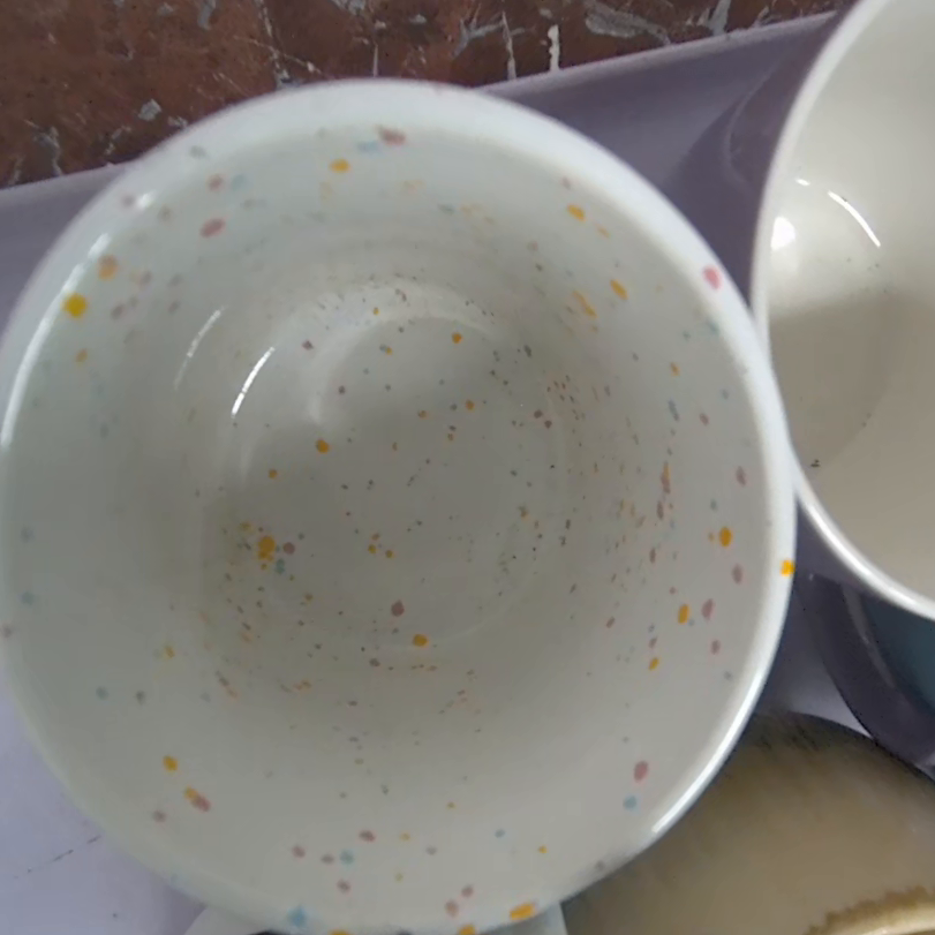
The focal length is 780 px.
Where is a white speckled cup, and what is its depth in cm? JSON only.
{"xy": [376, 529], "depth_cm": 16.1}
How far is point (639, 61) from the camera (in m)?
0.163
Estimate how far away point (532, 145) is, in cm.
8.0
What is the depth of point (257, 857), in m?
0.094
